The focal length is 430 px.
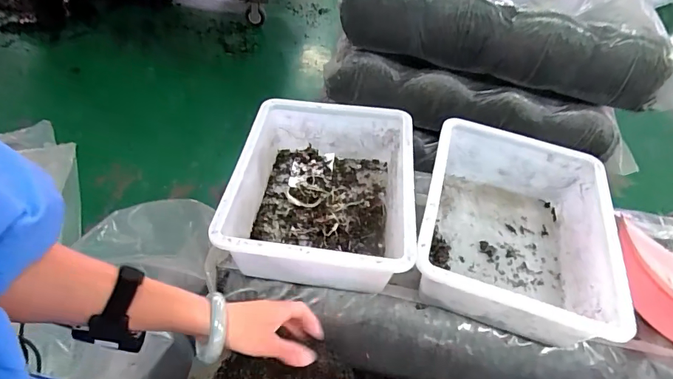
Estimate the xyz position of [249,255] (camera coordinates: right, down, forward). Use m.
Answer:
(-0.117, 0.089, 0.572)

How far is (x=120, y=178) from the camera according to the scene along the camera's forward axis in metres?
1.833

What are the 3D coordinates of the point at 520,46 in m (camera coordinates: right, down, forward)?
(0.470, -0.367, 1.130)

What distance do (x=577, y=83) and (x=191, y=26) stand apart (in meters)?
2.083

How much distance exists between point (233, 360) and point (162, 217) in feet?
2.754

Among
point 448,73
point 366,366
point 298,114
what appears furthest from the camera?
point 448,73

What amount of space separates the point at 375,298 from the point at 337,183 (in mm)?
228

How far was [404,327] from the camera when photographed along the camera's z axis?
0.652 m

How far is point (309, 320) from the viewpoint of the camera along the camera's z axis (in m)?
0.516

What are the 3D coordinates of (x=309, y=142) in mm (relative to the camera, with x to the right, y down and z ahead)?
(-54, -91, 831)

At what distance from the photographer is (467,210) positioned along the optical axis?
31.10 inches

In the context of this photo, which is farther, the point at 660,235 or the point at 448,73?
the point at 448,73

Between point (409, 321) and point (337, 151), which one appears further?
point (337, 151)

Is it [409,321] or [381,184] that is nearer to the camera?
[409,321]

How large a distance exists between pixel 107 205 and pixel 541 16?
1.674 metres

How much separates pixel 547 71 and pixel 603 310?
2.420ft

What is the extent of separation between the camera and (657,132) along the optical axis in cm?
220.5

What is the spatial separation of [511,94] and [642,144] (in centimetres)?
156.6

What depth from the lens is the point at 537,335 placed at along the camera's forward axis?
621 mm

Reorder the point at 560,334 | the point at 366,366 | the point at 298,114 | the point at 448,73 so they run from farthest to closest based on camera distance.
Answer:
1. the point at 448,73
2. the point at 298,114
3. the point at 366,366
4. the point at 560,334

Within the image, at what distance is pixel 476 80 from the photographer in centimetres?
115.5

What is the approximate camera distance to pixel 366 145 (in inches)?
32.48

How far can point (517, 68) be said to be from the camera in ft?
3.866
